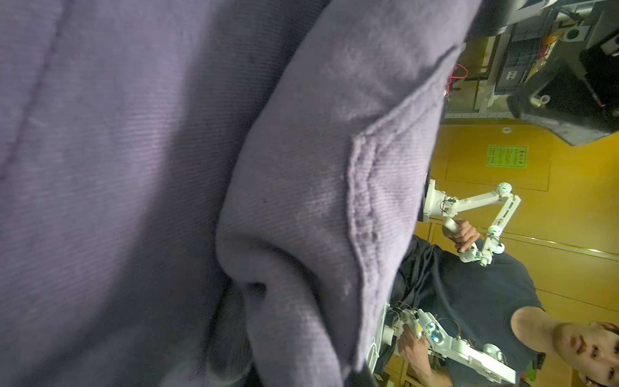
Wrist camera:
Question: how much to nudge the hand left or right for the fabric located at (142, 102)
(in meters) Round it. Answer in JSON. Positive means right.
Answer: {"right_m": -0.04}

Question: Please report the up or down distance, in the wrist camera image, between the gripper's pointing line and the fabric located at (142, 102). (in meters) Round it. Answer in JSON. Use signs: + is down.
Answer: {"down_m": -0.08}

